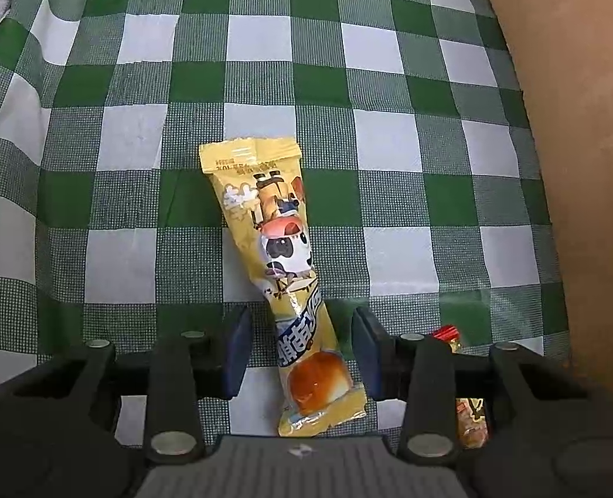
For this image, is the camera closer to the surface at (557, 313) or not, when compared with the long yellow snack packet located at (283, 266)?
No
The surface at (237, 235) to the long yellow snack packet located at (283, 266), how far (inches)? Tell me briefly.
Somewhere around 0.8 inches.
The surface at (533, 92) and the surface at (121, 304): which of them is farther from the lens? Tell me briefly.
Probably the surface at (533, 92).
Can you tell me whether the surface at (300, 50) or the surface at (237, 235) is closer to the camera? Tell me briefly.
The surface at (237, 235), I think.
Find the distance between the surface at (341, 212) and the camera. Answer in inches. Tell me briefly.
7.7 inches.
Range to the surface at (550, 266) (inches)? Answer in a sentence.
It's roughly 8.3 inches from the lens.
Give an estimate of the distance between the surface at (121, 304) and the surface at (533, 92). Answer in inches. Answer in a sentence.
They're about 9.7 inches apart.
